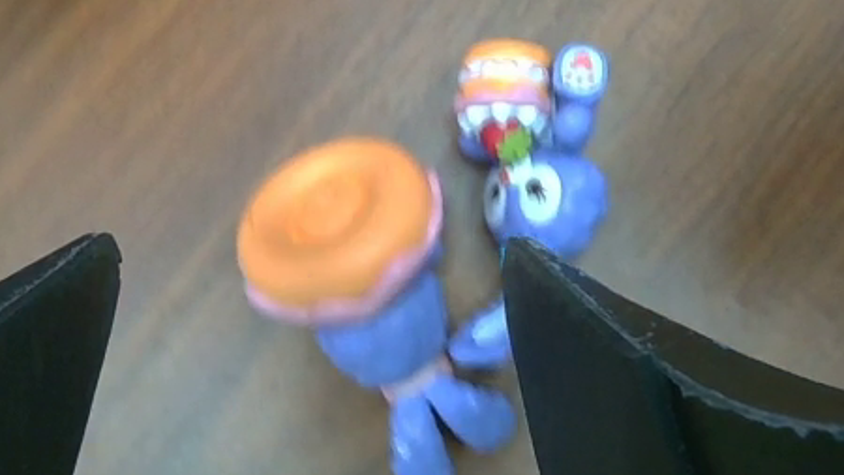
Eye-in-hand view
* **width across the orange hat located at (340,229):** 5.5 cm.
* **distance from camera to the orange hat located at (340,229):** 19.5 cm.
